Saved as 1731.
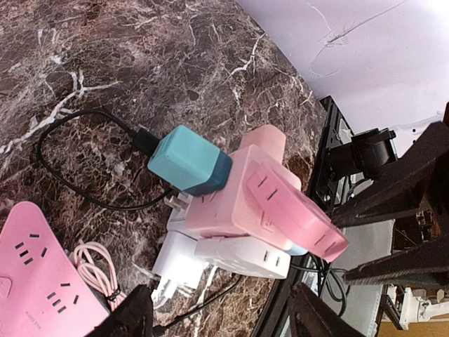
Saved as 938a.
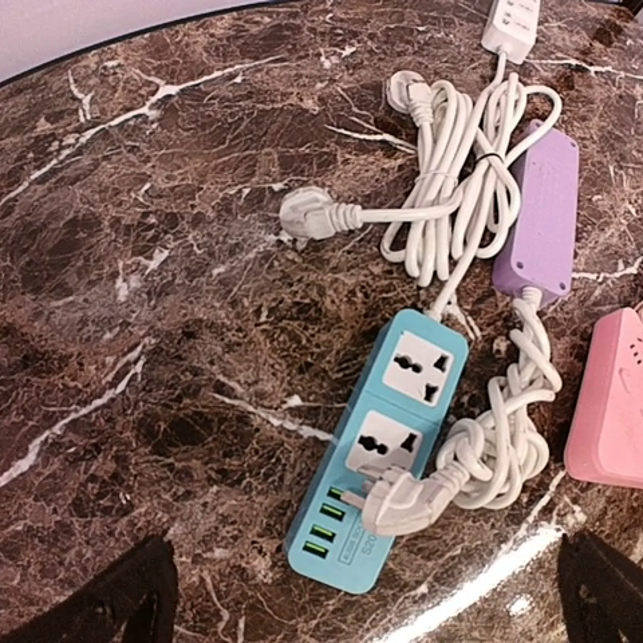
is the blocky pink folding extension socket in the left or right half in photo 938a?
right
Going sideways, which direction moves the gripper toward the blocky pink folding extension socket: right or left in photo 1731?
left
